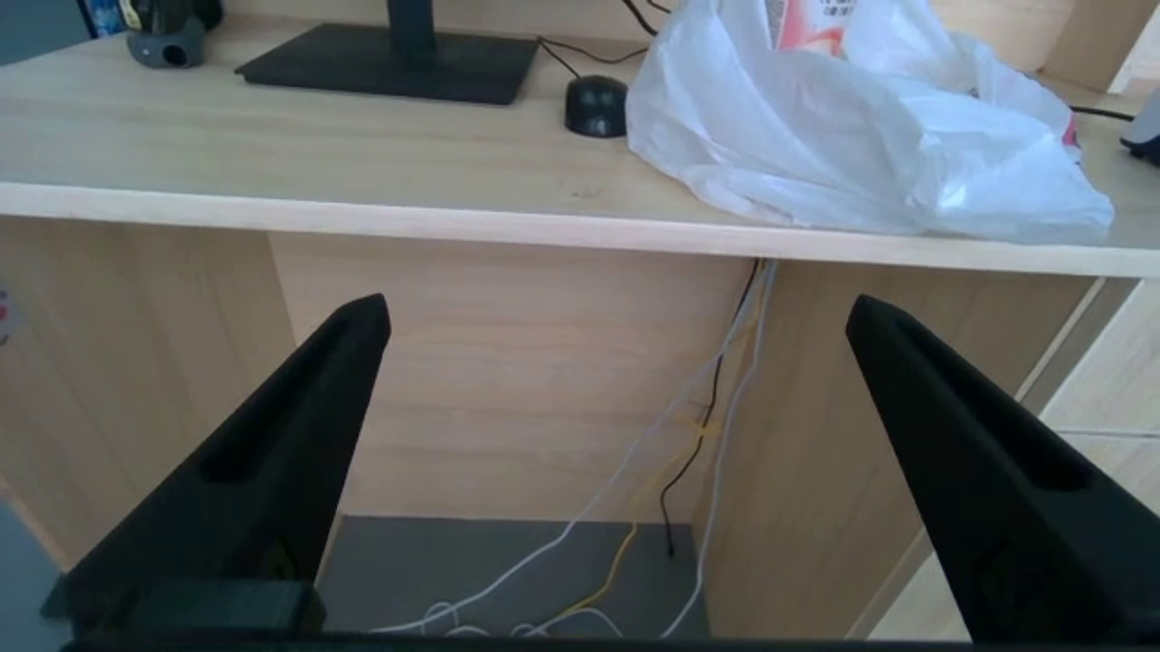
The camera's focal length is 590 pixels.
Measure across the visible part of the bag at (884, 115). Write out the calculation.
True span ≈ 30.7 cm
Endpoints: (627, 98), (1072, 128)
Apparent span = sqrt((1072 - 627)^2 + (128 - 98)^2) = 446 px
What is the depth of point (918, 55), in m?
0.46
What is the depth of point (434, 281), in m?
0.88
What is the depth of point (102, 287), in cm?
54.7
